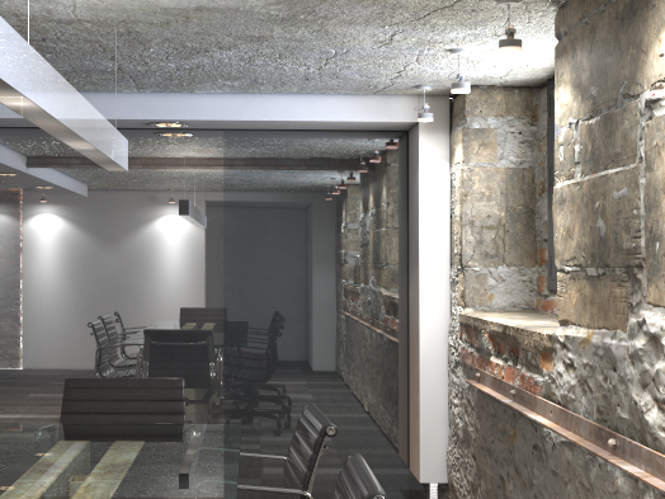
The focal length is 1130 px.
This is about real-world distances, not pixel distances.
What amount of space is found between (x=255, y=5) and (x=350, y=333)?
268 centimetres

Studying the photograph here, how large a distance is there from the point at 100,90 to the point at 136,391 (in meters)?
1.84

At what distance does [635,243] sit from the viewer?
2.97 m

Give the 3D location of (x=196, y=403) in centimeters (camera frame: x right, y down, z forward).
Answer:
(-74, 83, 603)

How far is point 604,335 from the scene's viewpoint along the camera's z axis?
3237mm

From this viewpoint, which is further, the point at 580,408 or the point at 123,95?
the point at 123,95

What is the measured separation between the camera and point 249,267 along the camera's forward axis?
603 cm

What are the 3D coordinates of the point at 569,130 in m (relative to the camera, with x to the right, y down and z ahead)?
(0.75, -0.38, 3.61)

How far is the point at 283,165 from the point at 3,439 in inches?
109

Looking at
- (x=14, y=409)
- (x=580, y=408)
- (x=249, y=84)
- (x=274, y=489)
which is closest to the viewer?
(x=274, y=489)

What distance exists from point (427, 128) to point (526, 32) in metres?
1.56

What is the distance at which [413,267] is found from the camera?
593 cm

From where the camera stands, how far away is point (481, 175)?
5404 mm

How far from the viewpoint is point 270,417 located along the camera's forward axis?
238 inches

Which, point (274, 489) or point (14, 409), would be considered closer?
point (274, 489)

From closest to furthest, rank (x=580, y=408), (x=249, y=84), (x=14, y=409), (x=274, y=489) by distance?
(x=274, y=489) < (x=580, y=408) < (x=249, y=84) < (x=14, y=409)

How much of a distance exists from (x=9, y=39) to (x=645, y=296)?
1.72 m

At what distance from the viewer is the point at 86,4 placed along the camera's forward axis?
3694mm

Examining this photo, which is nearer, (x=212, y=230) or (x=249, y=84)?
(x=249, y=84)

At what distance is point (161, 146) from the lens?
6.03 meters

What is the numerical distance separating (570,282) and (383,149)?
8.59 ft

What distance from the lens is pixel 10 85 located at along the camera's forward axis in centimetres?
208

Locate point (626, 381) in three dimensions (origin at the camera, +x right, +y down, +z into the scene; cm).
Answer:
(77, 35, 303)
